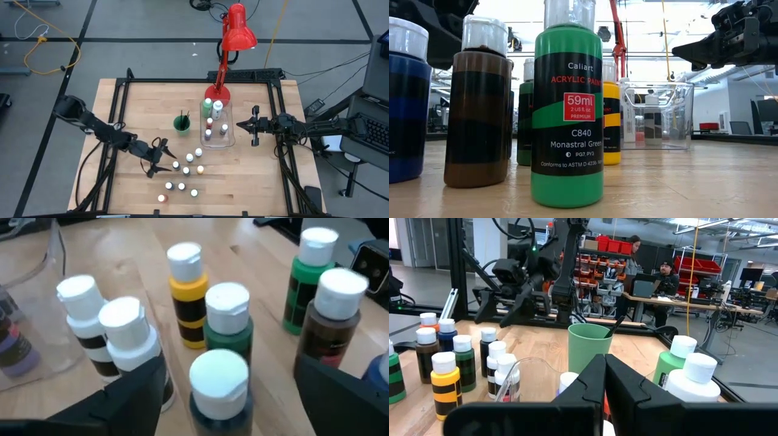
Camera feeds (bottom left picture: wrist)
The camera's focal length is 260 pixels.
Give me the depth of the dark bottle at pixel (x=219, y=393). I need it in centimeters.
11.2 centimeters
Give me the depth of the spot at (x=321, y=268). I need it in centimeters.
20.4 centimeters
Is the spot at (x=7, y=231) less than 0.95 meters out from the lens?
Yep
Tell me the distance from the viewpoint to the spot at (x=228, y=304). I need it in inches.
6.0 inches
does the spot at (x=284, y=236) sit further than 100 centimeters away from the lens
Nope
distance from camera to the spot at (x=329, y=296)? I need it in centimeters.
15.4 centimeters
